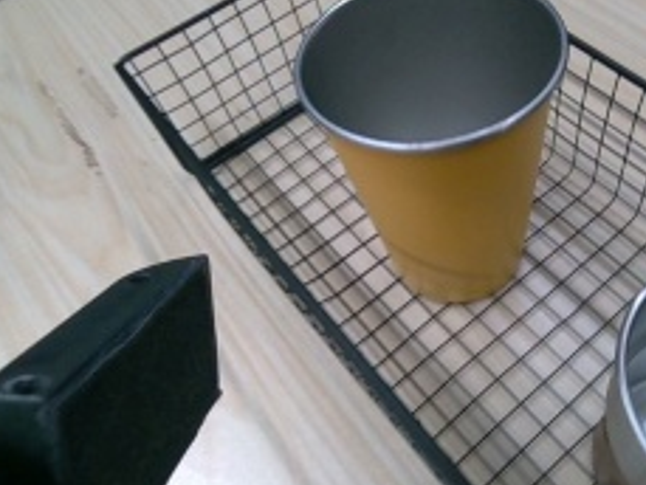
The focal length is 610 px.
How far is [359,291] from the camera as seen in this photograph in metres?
0.276

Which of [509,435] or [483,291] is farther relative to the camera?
[483,291]

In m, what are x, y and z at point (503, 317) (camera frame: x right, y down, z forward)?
(0.077, 0.032, 0.252)

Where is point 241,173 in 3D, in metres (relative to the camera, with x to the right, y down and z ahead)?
(-0.041, -0.036, 0.329)

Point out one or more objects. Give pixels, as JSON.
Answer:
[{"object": "yellow cup", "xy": [444, 133]}]

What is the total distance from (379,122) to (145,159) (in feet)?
0.529

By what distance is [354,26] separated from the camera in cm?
21.6

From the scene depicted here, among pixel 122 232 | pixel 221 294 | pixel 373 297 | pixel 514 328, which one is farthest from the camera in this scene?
pixel 122 232

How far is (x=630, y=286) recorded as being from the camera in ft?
0.802

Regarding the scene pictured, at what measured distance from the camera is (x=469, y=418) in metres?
0.233

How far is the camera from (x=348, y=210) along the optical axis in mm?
301

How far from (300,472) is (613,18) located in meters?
0.297

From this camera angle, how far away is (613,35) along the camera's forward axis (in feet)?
1.069

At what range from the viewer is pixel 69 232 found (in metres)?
0.333

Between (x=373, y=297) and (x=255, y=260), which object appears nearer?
(x=373, y=297)

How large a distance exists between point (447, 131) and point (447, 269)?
0.062m

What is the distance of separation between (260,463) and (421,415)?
65mm

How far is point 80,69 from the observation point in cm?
40.6
